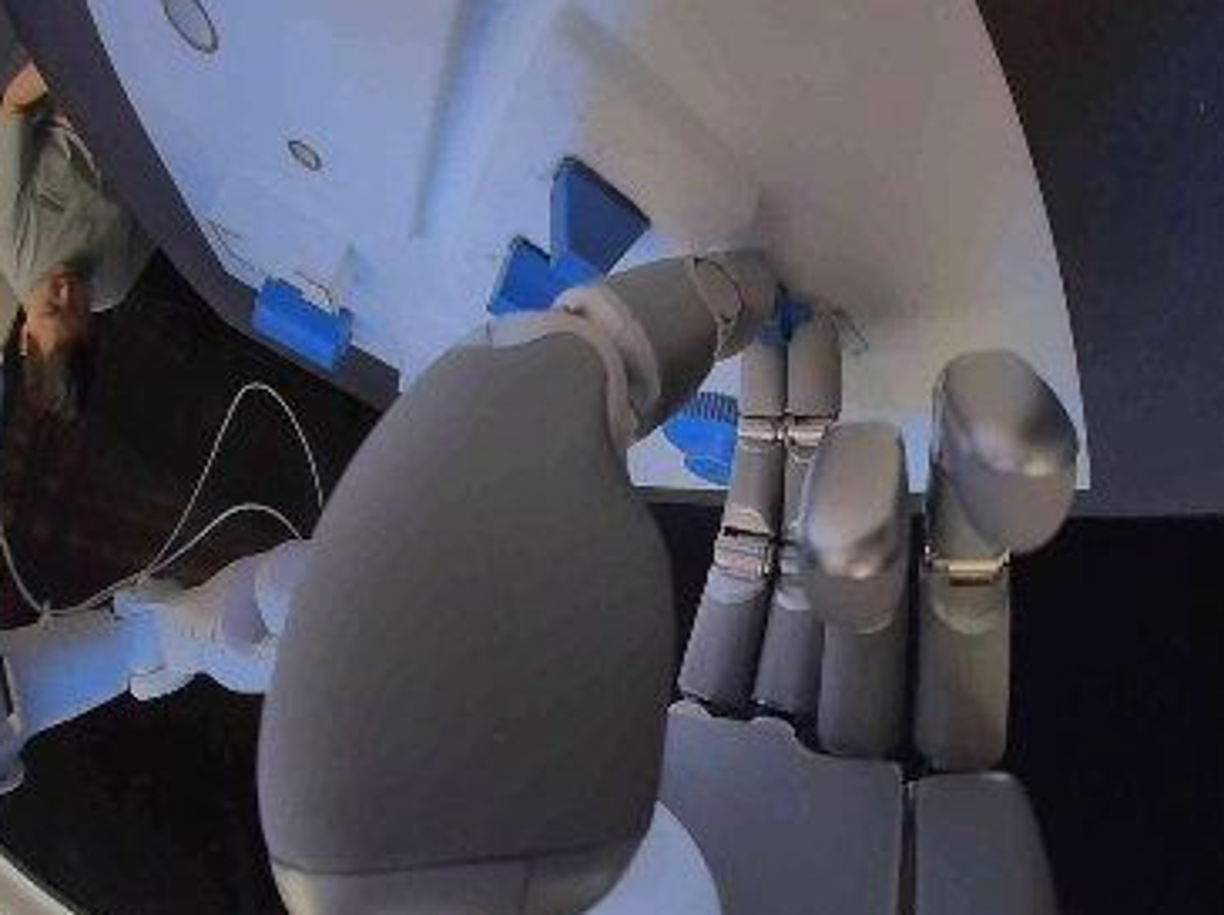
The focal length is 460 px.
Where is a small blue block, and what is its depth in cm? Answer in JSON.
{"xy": [588, 222], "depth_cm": 9.1}
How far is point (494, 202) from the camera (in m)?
0.109
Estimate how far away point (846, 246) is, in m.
0.099
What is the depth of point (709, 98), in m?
0.078
